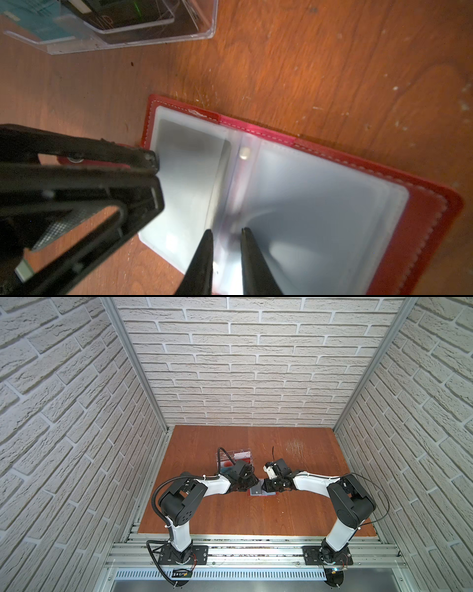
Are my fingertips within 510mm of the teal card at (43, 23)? Yes
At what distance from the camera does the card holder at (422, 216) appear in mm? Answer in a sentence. The depth is 64mm.
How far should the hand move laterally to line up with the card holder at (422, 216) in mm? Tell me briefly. Looks like 77mm right.
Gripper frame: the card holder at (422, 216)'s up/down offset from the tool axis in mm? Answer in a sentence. Moving 35mm up aligns it.
